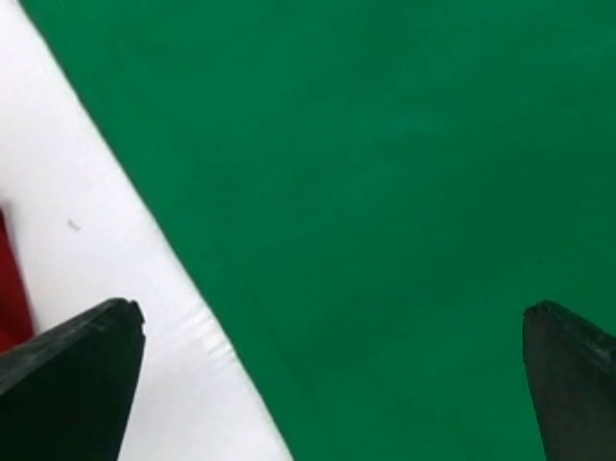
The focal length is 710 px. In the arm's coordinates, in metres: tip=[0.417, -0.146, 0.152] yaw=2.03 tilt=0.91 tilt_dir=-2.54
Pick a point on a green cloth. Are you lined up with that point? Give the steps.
Green cloth: pixel (431, 61)
Going straight down, the gripper lands at: (399, 275)
Offset right in the image ≈ 0.014 m
Offset up in the image ≈ 0.085 m
Image right, in the arm's axes = (cos(yaw), sin(yaw)) = (cos(2.03), sin(2.03)) = (-0.443, 0.896)
Image up, in the arm's axes = (-sin(yaw), cos(yaw)) = (-0.896, -0.443)
Move = offset right × image right + offset up × image up = 0.014 × (-0.443, 0.896) + 0.085 × (-0.896, -0.443) = (-0.082, -0.025) m
Goal = tip + move = (0.417, -0.146) + (-0.082, -0.025) = (0.335, -0.171) m
Distance to move = √((-0.082)² + (-0.025)²) = 0.086 m
Lined up (within 0.02 m)? 0.086 ≥ 0.02, so no
